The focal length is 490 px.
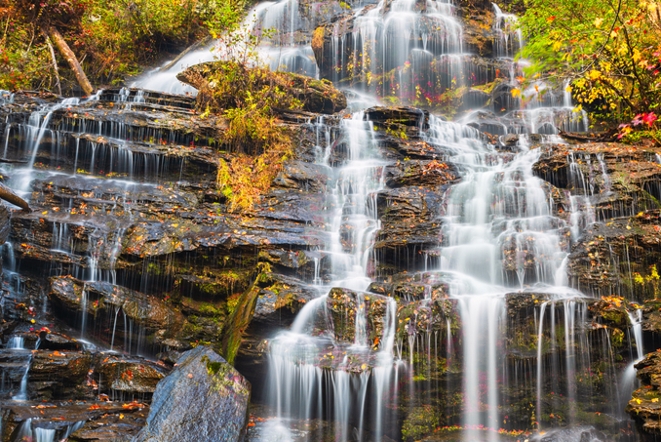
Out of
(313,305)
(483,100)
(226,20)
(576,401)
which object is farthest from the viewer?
(483,100)

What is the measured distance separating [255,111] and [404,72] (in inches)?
329

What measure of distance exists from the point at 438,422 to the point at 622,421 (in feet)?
9.49

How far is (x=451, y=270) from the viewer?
10.4 metres

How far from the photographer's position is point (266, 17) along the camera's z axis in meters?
23.4

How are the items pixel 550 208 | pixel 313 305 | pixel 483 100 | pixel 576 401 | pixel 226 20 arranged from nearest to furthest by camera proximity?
pixel 576 401 → pixel 313 305 → pixel 550 208 → pixel 226 20 → pixel 483 100

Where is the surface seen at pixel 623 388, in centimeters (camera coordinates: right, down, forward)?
(471, 269, 749)

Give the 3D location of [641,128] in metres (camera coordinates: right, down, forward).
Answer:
(8.67, -2.57, 13.09)

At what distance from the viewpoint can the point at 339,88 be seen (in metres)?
20.2

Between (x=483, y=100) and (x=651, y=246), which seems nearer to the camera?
(x=651, y=246)

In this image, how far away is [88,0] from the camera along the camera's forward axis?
19.5 metres

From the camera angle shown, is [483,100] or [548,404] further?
[483,100]

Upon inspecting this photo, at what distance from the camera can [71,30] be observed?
19.4 m

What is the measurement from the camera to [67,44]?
1915 cm

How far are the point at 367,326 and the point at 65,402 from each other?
16.7 feet

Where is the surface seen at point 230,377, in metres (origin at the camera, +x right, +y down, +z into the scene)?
(-1.55, 2.45, 7.79)

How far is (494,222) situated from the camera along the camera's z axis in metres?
11.3

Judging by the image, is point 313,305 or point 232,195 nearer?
point 313,305

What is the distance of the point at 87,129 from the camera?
43.6 feet

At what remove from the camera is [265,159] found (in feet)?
45.1

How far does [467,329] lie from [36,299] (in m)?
8.28

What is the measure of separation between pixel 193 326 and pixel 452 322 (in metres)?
5.29

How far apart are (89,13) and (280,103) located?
982 centimetres
